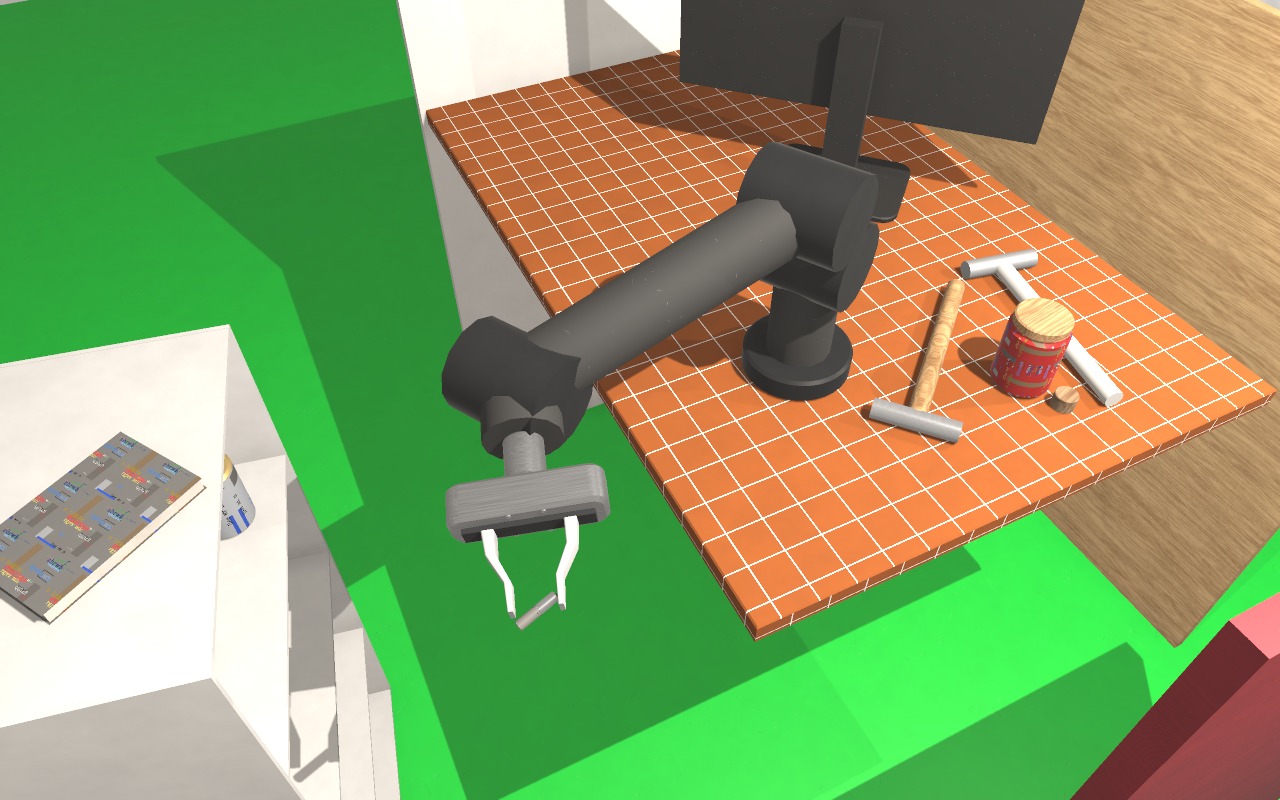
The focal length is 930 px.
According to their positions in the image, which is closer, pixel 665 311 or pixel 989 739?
pixel 665 311

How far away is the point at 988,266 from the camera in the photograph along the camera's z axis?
1.350m

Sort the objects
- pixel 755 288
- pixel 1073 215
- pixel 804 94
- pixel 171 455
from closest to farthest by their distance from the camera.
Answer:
pixel 171 455, pixel 755 288, pixel 804 94, pixel 1073 215

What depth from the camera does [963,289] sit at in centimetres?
131.9

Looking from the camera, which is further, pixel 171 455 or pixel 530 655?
pixel 530 655

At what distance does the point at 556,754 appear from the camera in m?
1.840

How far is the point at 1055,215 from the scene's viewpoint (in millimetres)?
1895

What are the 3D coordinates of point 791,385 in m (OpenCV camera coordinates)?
(0.192, -0.018, 1.176)

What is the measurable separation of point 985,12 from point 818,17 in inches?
9.08

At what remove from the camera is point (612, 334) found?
3.144 ft

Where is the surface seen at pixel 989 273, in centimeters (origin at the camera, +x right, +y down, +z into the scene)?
(51.2, -18.5, 135.7)

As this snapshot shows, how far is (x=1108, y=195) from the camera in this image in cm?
175.9

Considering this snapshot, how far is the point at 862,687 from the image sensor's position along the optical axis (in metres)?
1.931

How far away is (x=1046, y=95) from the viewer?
4.306 feet

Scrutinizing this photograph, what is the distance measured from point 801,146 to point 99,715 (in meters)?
1.299

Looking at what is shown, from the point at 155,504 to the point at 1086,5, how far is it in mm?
1698

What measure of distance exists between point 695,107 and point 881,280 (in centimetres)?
56.3

